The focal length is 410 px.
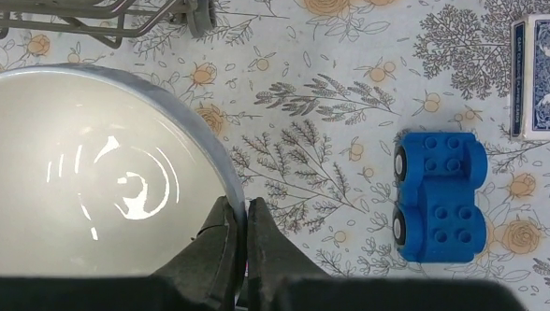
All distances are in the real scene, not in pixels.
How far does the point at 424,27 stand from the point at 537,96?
94 mm

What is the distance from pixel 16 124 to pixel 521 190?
33.8 centimetres

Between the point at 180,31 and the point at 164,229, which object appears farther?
the point at 180,31

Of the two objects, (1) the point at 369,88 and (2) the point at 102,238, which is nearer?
(2) the point at 102,238

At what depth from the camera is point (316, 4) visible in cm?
31.9

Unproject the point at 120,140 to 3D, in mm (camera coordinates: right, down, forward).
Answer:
(-63, -6, 160)

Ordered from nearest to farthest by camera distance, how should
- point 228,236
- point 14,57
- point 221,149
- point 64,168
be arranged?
point 228,236 < point 221,149 < point 64,168 < point 14,57

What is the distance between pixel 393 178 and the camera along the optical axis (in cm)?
32.2

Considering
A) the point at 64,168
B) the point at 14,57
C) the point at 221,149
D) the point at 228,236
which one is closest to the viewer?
the point at 228,236

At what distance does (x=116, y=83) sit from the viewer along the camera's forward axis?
0.114 m

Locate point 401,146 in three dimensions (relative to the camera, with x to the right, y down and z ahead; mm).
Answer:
(93, -7, 307)

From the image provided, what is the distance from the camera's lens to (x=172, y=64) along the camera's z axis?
12.53 inches

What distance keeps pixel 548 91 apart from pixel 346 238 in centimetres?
18.0

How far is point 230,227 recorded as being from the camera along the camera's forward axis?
111 millimetres

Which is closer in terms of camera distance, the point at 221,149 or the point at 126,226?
the point at 221,149

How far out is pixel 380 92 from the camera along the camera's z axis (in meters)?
0.320

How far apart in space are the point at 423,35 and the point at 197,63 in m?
0.176

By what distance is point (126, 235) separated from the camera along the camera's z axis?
6.86 inches

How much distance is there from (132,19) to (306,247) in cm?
23.0

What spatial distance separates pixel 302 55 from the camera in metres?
0.319

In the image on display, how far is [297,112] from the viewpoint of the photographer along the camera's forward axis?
12.59 inches

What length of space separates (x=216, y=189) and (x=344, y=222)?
0.193 meters

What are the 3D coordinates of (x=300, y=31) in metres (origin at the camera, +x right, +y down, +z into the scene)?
(0.019, -0.097, 0.319)
